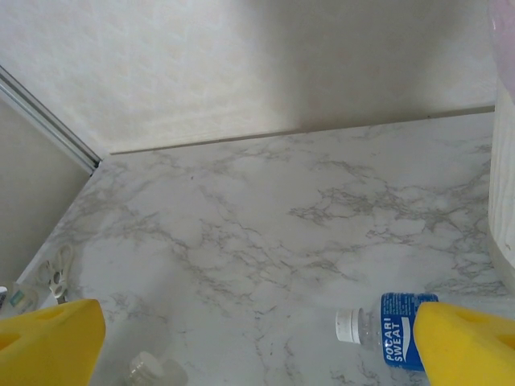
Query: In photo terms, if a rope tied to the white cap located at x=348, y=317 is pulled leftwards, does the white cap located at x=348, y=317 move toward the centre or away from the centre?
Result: Toward the centre.
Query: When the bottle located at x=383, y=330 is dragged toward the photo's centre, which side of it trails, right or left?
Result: Right.
